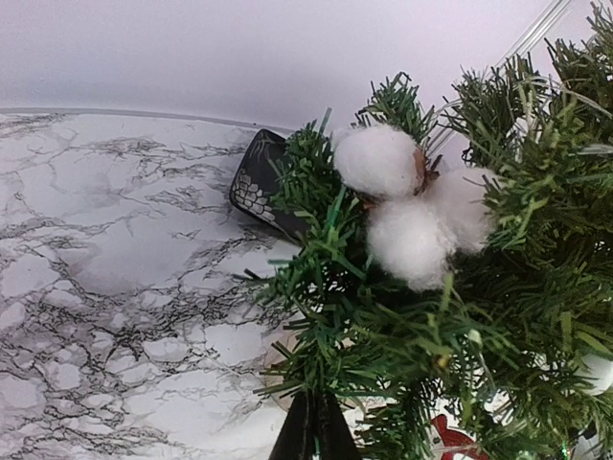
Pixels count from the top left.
> Can you estimate how far the spot at (457, 71) is from the spot at (58, 176) (cm)?
79.9
> Can you estimate how far the spot at (125, 357) is from the spot at (236, 353) (cm)?
10.1
> Can you estimate how far the spot at (211, 390) is from the spot at (68, 152) (cm)?
31.0
